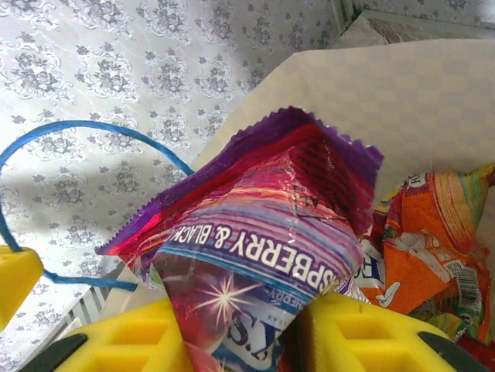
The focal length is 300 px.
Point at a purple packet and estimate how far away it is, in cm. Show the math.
Pixel: (271, 225)
Edge pixels: (176, 316), (376, 149)
Size in pixels = √((376 - 176)² + (316 - 149)²) = 261 px
True size ≈ 5.4 cm
Depth = focal length · true size / size in pixels = 300 · 5.4 / 261 = 6.2 cm
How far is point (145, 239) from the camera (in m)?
0.101
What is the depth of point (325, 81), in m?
0.192
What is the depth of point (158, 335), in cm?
6.9
